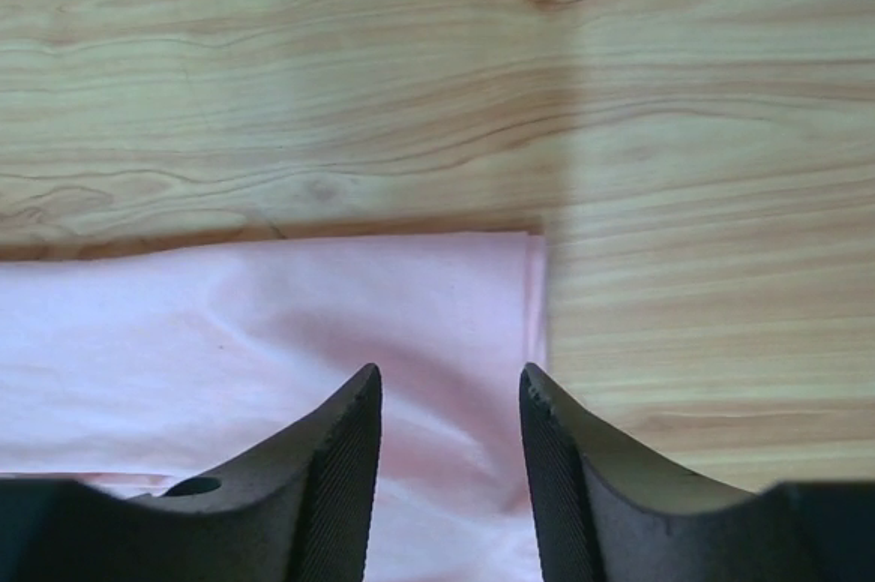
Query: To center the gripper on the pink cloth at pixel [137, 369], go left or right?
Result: left
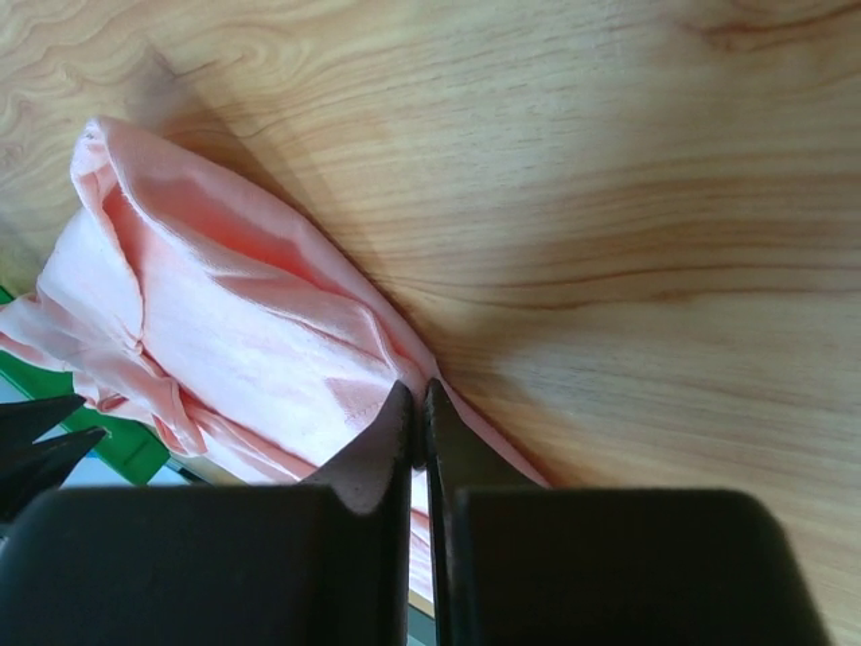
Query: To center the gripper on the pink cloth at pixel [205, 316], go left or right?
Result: left
